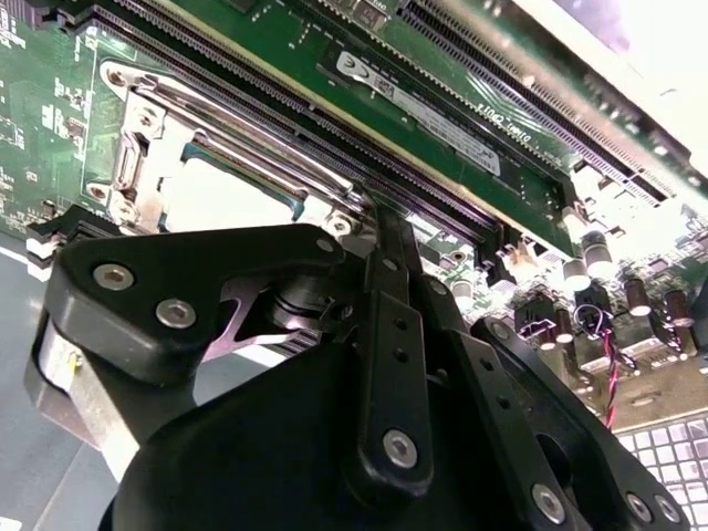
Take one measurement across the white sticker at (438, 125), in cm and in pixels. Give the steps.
True size ≈ 4.8 cm
Edge pixels: (338, 57), (499, 167)
Apparent size = sqrt((499 - 338)^2 + (167 - 57)^2) = 195 px
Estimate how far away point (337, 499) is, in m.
0.061
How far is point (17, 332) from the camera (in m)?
0.189
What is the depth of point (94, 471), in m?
0.179
